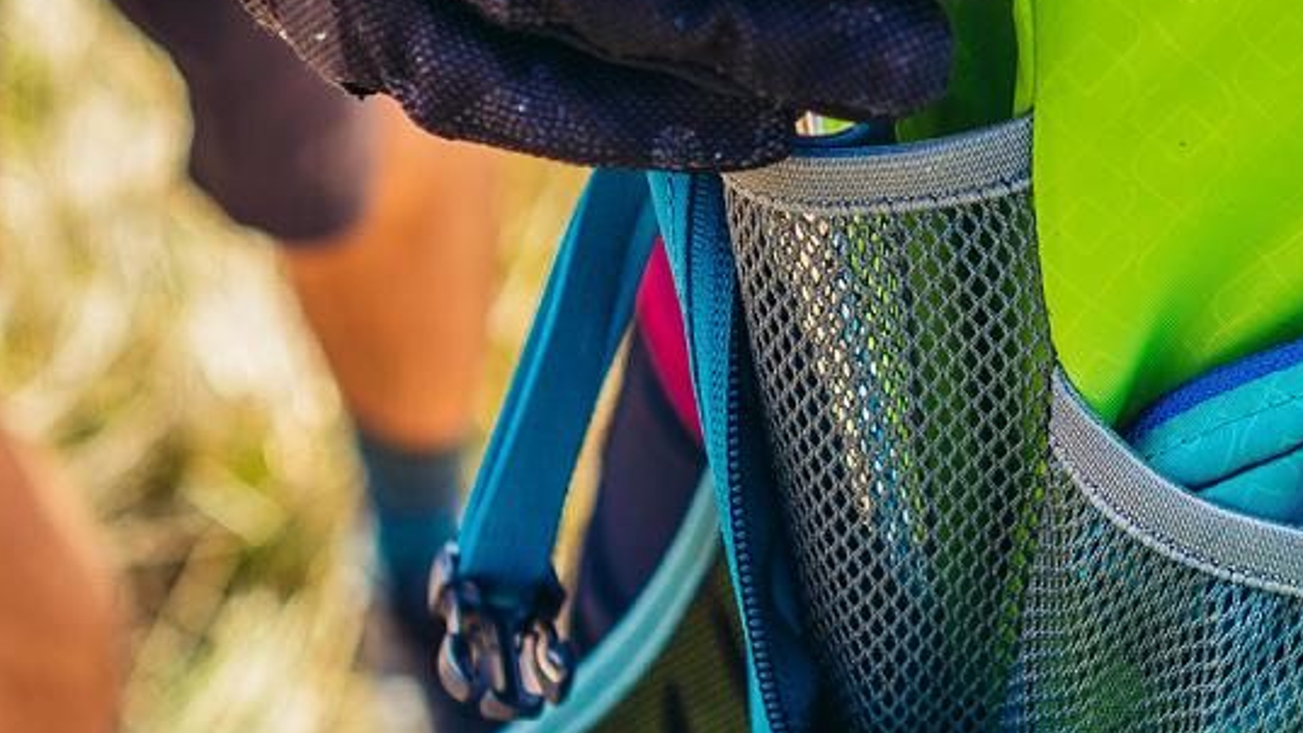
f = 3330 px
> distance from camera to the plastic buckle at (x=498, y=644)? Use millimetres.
774
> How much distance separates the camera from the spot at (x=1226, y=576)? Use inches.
25.9
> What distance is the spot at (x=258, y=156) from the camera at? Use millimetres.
1157
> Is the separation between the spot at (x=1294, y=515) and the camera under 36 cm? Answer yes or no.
no
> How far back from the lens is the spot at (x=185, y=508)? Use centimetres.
147.5
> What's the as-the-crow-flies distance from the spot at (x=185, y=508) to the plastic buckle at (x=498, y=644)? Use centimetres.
74.7
